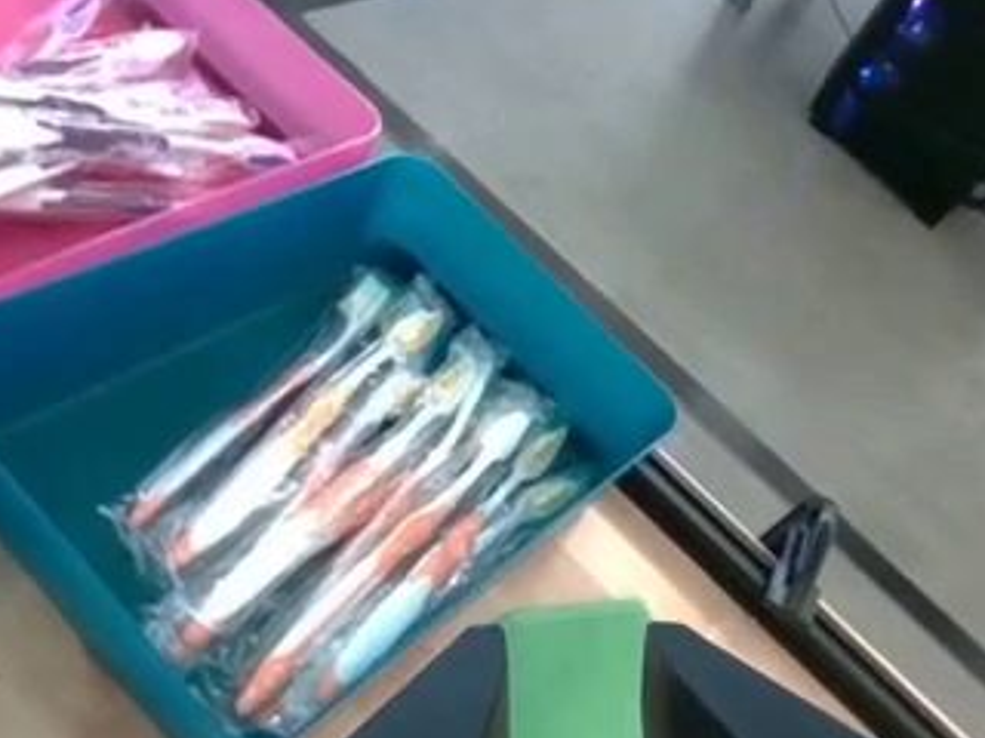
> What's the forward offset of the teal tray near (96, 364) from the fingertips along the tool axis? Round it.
30 cm
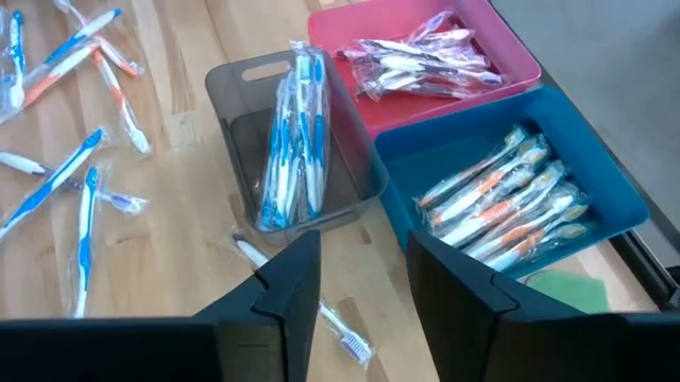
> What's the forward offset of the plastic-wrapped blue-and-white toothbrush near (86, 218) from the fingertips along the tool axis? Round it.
22 cm
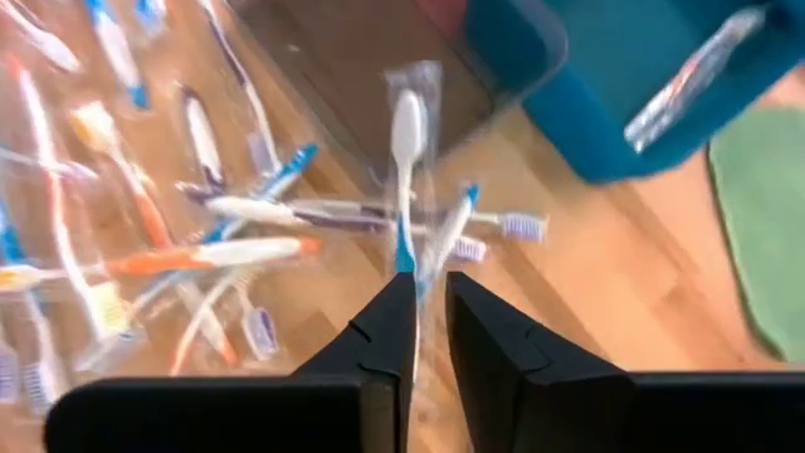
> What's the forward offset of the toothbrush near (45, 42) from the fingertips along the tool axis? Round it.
18 cm
